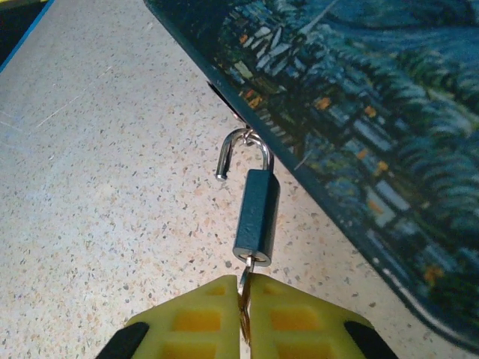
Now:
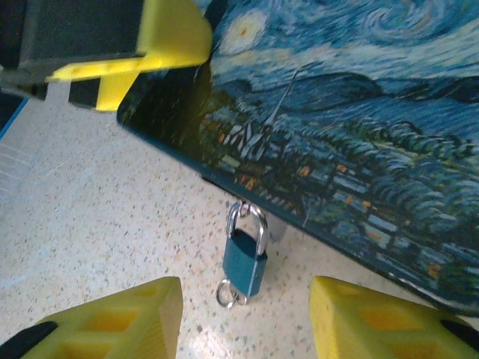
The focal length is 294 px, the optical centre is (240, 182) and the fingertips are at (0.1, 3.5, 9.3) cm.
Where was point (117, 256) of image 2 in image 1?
[124, 197]
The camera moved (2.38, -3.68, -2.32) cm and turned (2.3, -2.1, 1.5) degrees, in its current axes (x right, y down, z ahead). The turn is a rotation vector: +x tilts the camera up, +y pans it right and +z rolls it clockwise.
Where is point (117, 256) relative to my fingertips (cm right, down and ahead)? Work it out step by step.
In image 1: (124, 197)
Lens distortion: small
With the camera's turn undone = (124, 197) rotated by (-2.3, 2.1, -1.5) degrees = (137, 211)
Parallax in y = 211 - 256 = -45 px
Pixels from centre = 211 - 182 = 29 px
Depth = (focal length * move down - pixels from centre * move ahead) / parallax = (294 * (-3.68) - 29 * (-2.32)) / (-45) = (-1081.92 - (-67.28)) / (-45) = -1014.64 / (-45) = 22.5 cm
Right of the camera = (x - centre x) * depth / focal length = (117 - 240) * 22.5 / 294 = -9.4 cm
Down from the camera = (y - centre y) * depth / focal length = (256 - 182) * 22.5 / 294 = 5.7 cm
Offset = (right, down, depth) - fingertips = (-9.4, 5.7, 22.5) - (0.1, 3.5, 9.3) = (-9.5, 2.2, 13.2) cm
If I closed now, would that point be between the fingertips? no
